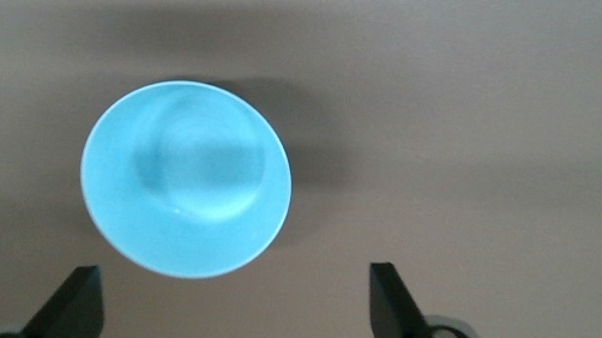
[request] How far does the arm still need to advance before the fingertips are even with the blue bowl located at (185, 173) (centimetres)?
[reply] 15.4
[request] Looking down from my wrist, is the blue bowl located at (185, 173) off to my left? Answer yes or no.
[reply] yes
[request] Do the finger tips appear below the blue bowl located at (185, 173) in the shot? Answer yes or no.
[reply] yes
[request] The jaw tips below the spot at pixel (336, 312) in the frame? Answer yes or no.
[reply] no
